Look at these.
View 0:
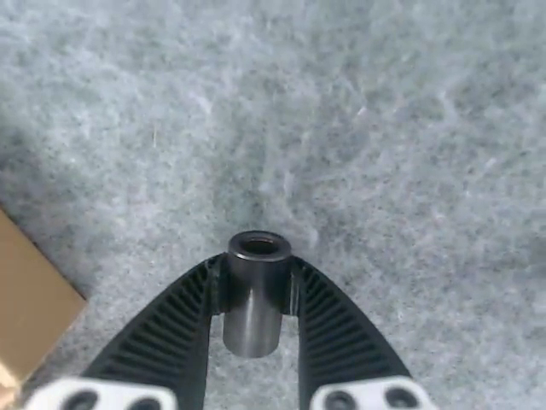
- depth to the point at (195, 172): 12.2 centimeters.
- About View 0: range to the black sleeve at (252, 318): 11.3 centimeters.
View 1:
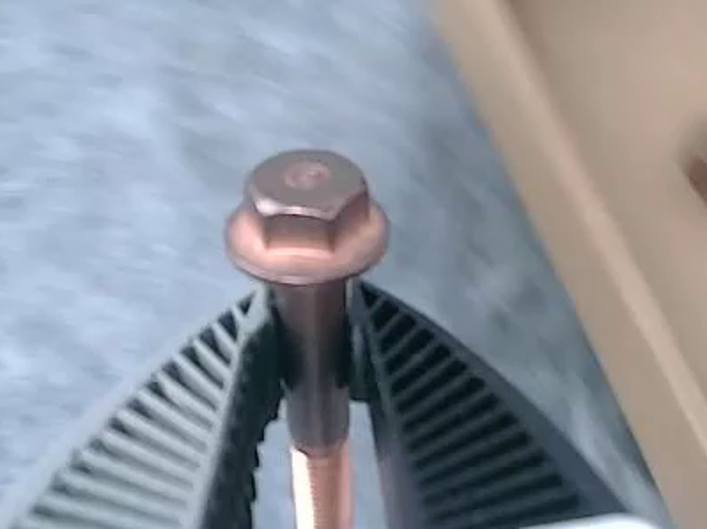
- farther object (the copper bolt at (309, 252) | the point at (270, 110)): The point at (270, 110).
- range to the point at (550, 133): 18.1 centimeters.
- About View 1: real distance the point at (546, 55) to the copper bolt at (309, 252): 14.9 centimeters.
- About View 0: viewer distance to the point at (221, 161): 12.0 centimeters.
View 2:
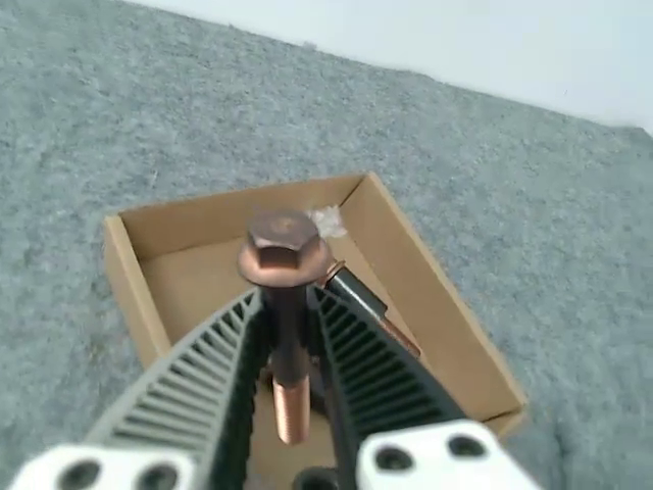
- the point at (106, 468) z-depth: 6.9 centimeters.
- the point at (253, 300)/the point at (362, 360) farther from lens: The point at (253, 300).
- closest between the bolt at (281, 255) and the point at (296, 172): The bolt at (281, 255).
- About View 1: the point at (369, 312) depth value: 12.2 centimeters.
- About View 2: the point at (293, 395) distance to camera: 14.2 centimeters.
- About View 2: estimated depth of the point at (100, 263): 31.1 centimeters.
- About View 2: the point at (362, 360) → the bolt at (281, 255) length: 2.9 centimeters.
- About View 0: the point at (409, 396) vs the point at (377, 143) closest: The point at (409, 396).
